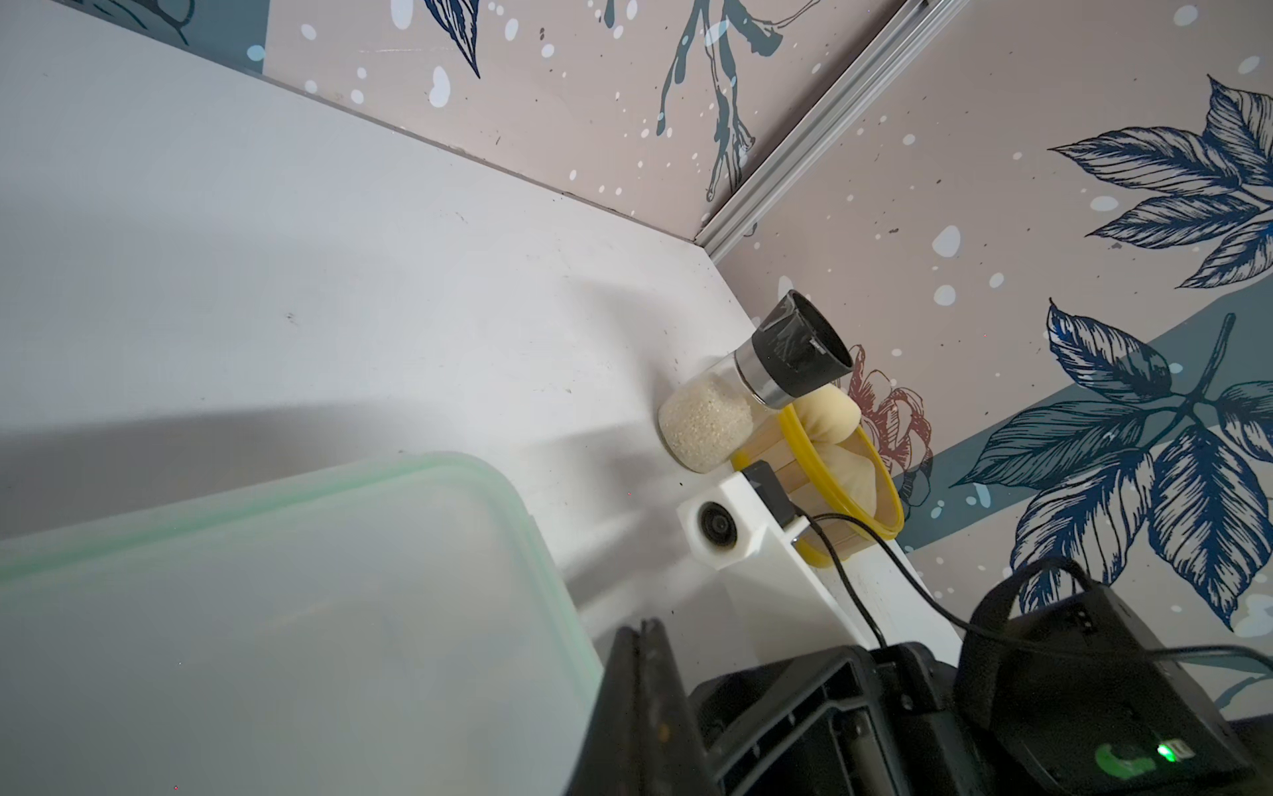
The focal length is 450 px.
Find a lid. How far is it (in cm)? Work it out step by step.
Pixel: (797, 346)
Opposite edges: (777, 305), (818, 387)
Size in pixels = sqrt((818 - 777)^2 + (387 - 305)^2) = 92 px
Physical size: about 5.5 cm
Depth = focal length * physical size / size in pixels = 450 * 5.5 / 92 = 26.9 cm
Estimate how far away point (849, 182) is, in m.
0.621
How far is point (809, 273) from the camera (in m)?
0.665
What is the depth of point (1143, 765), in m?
0.129
